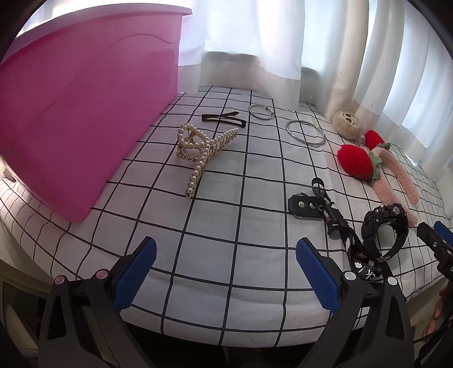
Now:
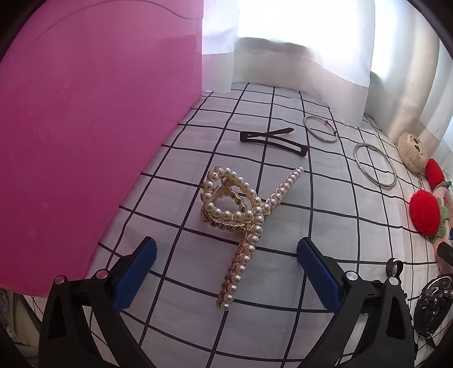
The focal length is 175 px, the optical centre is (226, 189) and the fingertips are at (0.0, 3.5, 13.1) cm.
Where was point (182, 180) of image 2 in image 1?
[165, 142]
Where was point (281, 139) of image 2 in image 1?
[229, 118]
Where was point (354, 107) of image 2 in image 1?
[290, 96]
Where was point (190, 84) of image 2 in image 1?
[169, 88]
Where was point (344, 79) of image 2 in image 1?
[279, 76]
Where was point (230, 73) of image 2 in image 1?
[198, 79]
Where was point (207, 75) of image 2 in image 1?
[181, 81]
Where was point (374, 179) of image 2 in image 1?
[302, 139]
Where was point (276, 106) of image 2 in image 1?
[230, 100]
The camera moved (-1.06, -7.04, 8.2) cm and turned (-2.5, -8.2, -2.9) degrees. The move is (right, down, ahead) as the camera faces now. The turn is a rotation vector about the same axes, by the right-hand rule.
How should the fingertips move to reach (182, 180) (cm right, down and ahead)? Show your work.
Same point in image 1: (165, 142)
Lens distortion: too large to triangulate
Depth by eye ≈ 14.8 cm
Right of the camera = (x - centre x) × depth / focal length = (182 - 226) × 14.8 / 175 = -3.7 cm
Down from the camera = (y - centre y) × depth / focal length = (180 - 189) × 14.8 / 175 = -0.8 cm
From the fingertips = (right, down, depth) - fingertips = (-3.7, -0.8, 14.8) - (0.0, 3.5, 13.1) = (-3.7, -4.3, 1.7) cm
Between the fingers? no
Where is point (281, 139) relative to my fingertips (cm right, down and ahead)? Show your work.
Same point in image 1: (229, 118)
Lens distortion: too large to triangulate
Depth by eye ≈ 16.6 cm
Right of the camera ≈ 5.6 cm
Down from the camera ≈ -5.1 cm
From the fingertips = (right, down, depth) - fingertips = (5.6, -5.1, 16.6) - (0.0, 3.5, 13.1) = (5.6, -8.6, 3.5) cm
Between the fingers? no
